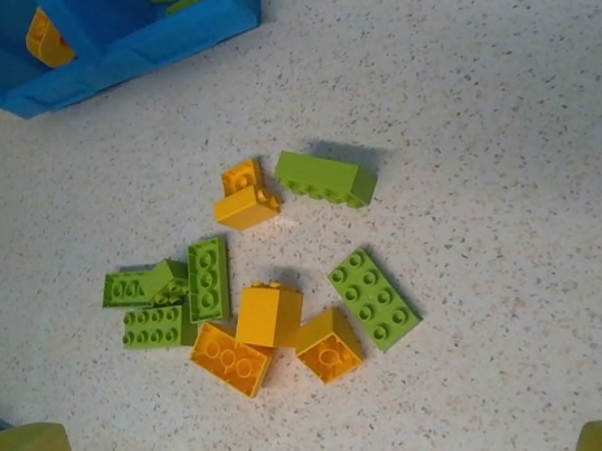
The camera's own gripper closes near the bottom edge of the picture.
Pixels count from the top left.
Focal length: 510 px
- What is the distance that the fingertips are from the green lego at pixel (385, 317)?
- 233 millimeters.
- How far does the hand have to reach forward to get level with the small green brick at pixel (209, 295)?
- 271 millimeters.
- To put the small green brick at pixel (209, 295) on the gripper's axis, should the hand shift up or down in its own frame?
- Down.
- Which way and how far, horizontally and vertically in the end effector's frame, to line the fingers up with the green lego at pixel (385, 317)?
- Right: 43 millimeters and down: 104 millimeters.
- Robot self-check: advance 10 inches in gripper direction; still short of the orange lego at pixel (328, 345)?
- No.
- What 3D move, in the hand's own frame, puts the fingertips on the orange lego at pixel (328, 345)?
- Right: 7 millimeters, down: 122 millimeters and forward: 200 millimeters.
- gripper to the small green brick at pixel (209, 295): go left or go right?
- Left.
